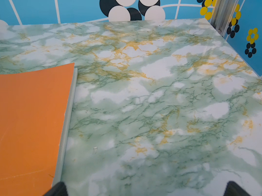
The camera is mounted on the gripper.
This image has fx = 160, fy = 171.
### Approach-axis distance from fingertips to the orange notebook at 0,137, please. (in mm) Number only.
83

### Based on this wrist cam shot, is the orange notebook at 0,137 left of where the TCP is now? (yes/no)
Yes.

